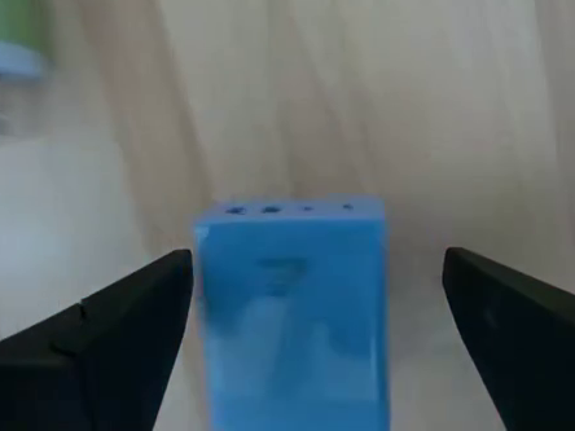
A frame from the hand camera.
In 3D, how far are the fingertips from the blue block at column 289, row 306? Estimated at 1.7 centimetres.
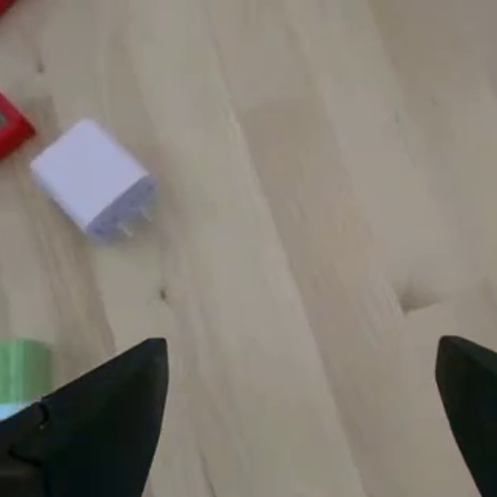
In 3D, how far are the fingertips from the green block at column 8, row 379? Estimated at 16.1 centimetres.
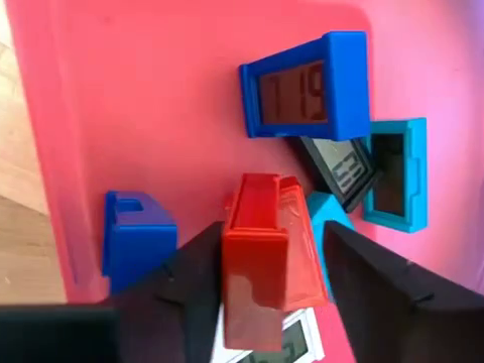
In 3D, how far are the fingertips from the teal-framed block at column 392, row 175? Estimated at 10.4 centimetres.
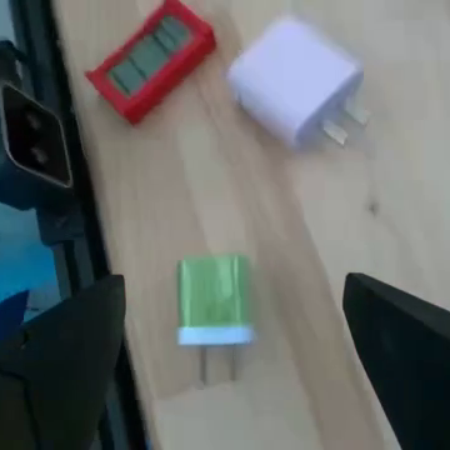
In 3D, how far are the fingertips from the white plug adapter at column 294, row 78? Estimated at 10.4 centimetres.
